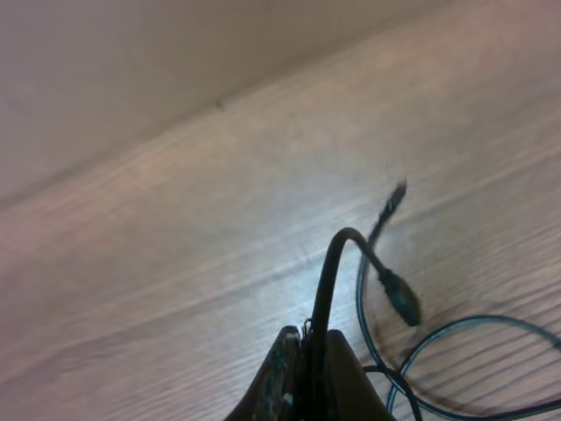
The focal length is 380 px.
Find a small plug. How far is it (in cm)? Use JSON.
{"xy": [403, 299], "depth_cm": 29.6}
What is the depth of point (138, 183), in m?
0.342
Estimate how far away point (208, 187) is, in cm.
33.3
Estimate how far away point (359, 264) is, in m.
0.304
